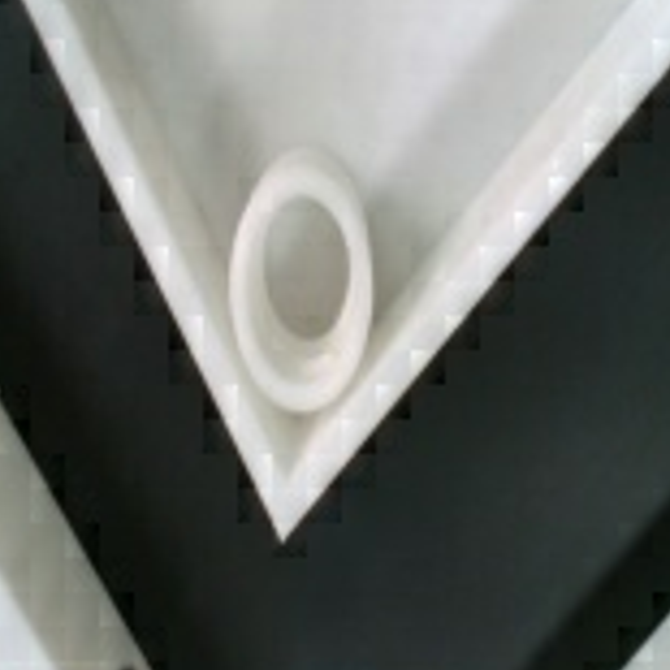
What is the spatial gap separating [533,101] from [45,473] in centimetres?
14.4

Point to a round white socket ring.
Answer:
(304, 278)

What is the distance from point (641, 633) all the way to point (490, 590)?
0.047m

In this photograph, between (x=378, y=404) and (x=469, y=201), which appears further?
(x=469, y=201)

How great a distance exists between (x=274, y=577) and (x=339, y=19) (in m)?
0.089

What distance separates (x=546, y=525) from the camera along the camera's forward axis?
19.2 cm

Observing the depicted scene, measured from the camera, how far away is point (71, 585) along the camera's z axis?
0.620 feet

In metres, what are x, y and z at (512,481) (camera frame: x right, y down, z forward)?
(0.050, 0.024, 0.191)

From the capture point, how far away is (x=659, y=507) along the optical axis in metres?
0.191

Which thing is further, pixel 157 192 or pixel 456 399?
pixel 456 399

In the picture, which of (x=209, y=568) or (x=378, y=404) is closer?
(x=378, y=404)

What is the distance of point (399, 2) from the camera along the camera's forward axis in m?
0.171

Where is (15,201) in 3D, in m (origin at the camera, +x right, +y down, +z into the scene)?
(-0.083, -0.019, 0.185)

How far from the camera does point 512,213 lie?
0.495 ft

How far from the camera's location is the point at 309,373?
162 mm

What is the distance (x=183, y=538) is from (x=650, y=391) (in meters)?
0.134

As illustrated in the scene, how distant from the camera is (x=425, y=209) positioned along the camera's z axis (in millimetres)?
178

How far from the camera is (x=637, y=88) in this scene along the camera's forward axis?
145 mm
